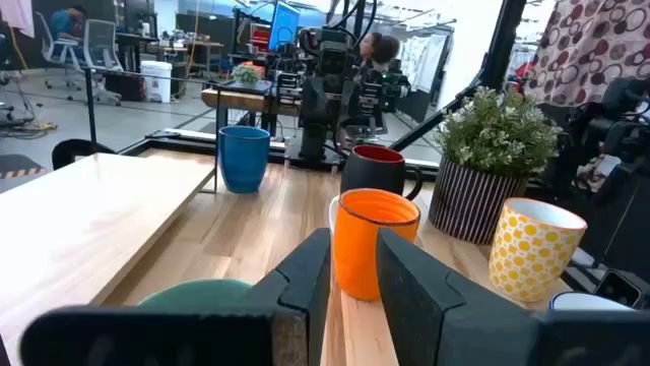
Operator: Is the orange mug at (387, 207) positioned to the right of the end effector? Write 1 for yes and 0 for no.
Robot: 1
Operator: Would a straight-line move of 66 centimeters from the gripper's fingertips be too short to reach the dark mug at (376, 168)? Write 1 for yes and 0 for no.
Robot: 0
